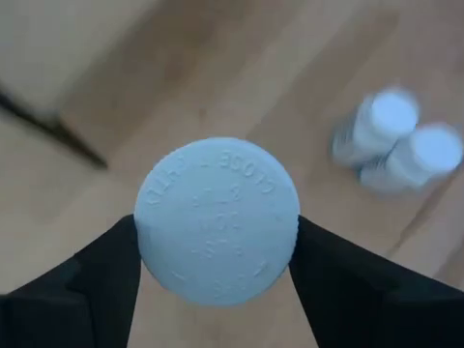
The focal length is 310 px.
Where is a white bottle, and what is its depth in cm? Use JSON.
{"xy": [384, 120], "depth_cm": 26.1}
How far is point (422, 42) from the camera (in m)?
0.360
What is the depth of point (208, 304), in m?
0.098
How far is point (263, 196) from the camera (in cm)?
9.1
